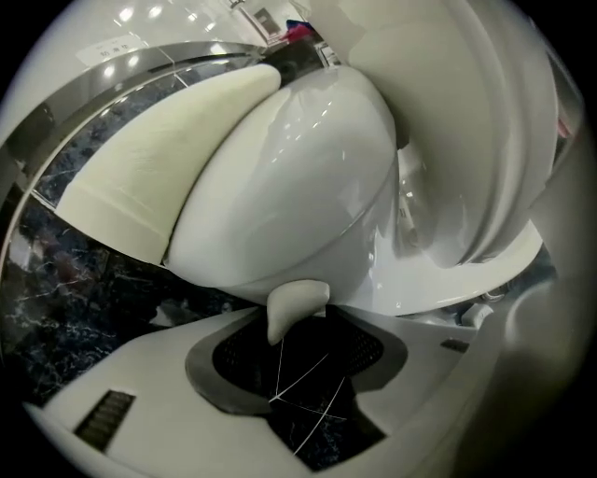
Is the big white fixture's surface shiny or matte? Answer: Shiny
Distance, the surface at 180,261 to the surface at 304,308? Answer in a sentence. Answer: The distance is about 10.3 cm.
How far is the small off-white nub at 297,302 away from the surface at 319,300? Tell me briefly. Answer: Estimated: 1.7 cm.
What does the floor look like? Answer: Dark, glossy, marble-look tiles
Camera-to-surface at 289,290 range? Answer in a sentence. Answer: The camera is 9.9 cm from the surface at 289,290.
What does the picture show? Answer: A fisheye view of large, glossy white curved fixtures, seemingly in a bathroom, with part of a pale gripper in the foreground.
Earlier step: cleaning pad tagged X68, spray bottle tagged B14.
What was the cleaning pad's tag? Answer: The cleaning pad was tagged X68.
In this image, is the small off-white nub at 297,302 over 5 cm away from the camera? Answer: Yes
